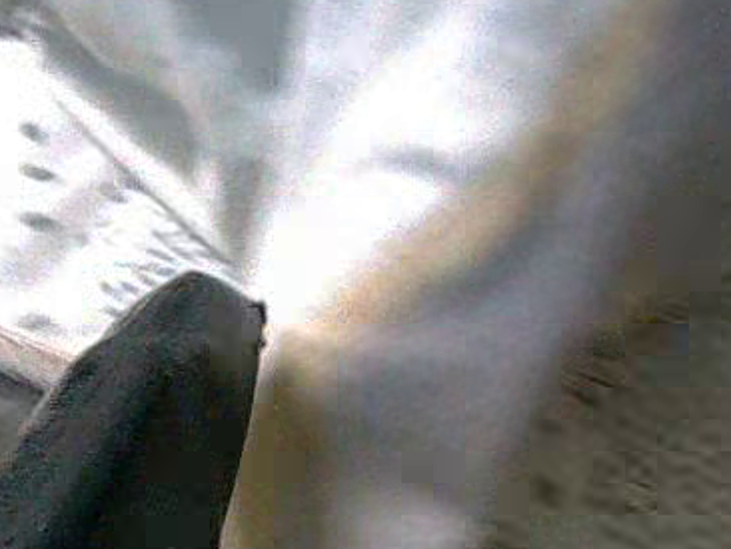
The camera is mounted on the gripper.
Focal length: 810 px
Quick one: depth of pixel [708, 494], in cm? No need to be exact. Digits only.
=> 21
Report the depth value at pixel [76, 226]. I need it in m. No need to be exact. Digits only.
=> 0.24
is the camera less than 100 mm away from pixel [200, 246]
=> Nope.
